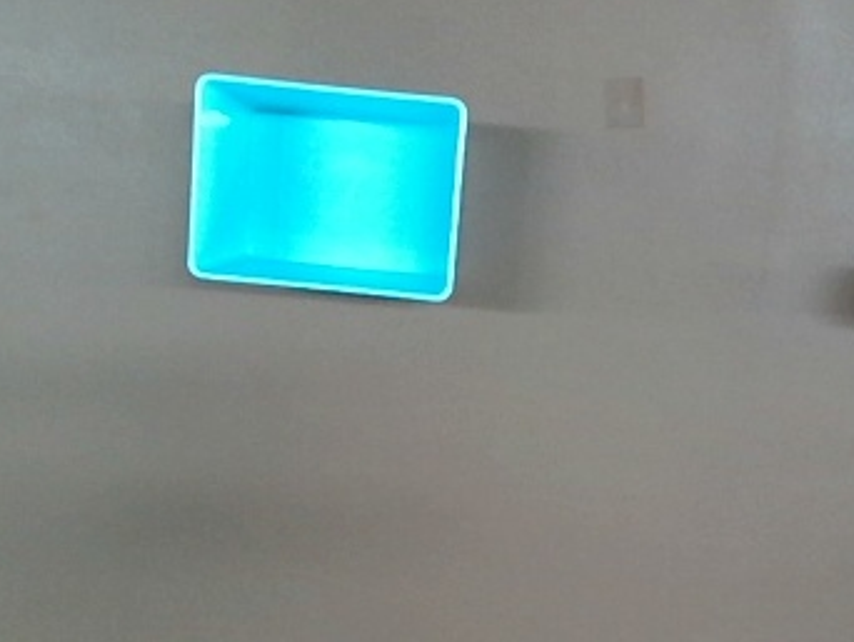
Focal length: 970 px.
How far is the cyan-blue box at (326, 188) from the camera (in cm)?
54.6
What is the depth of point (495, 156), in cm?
58.4
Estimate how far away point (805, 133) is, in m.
0.585
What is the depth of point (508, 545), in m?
0.620
